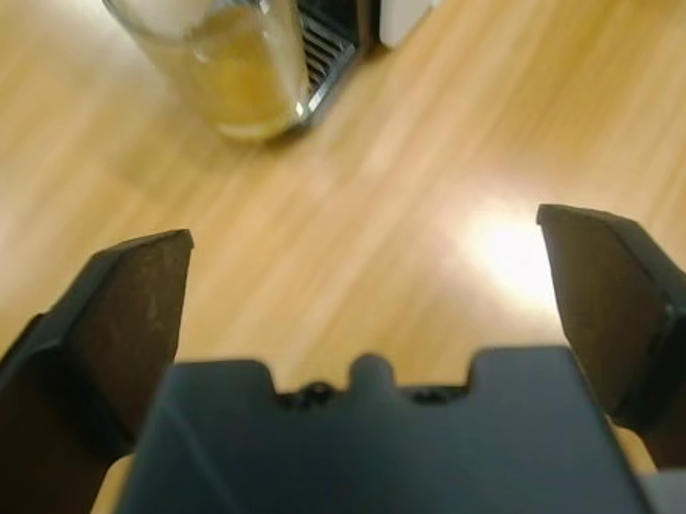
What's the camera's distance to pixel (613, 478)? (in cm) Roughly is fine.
4 centimetres
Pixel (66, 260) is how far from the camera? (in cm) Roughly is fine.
26 centimetres
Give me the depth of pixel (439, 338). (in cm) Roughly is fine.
24 centimetres
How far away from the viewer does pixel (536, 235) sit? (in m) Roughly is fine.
0.25 metres
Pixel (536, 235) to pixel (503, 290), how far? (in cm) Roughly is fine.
4 centimetres
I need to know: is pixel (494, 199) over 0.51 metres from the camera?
no
